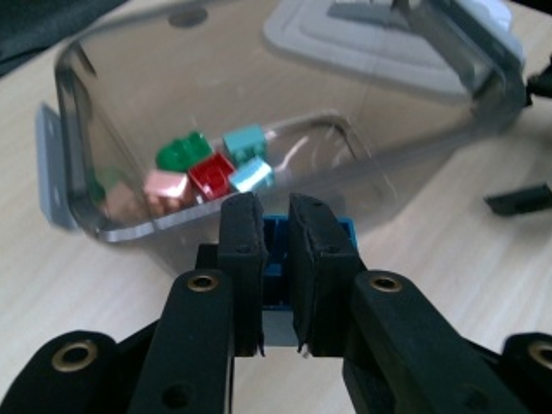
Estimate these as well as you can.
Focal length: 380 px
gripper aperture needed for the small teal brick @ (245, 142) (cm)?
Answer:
3.1 cm
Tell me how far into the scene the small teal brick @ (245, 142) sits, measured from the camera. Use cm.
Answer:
30.3 cm
